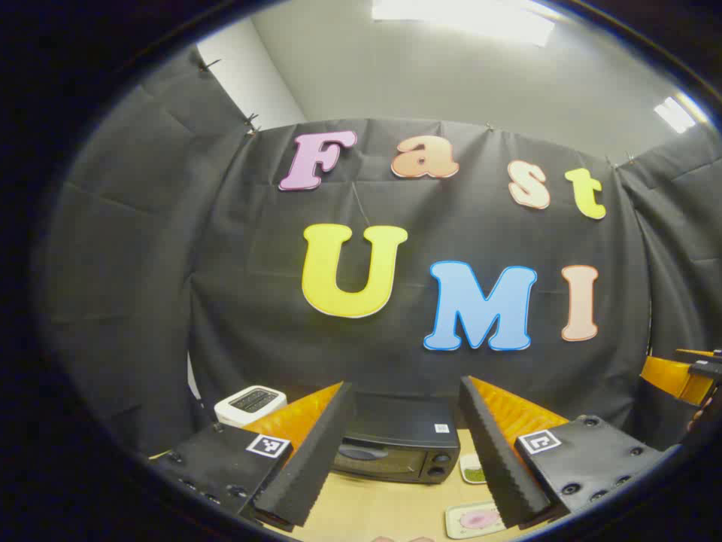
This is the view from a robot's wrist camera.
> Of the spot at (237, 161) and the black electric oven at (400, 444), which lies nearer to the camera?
black electric oven at (400, 444)
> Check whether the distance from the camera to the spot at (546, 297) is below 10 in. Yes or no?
No.
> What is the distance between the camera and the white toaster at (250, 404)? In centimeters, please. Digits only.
51.1
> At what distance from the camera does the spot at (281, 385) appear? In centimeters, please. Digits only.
73.2
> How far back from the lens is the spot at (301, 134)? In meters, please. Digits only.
0.934
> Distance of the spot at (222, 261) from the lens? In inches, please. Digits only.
32.8
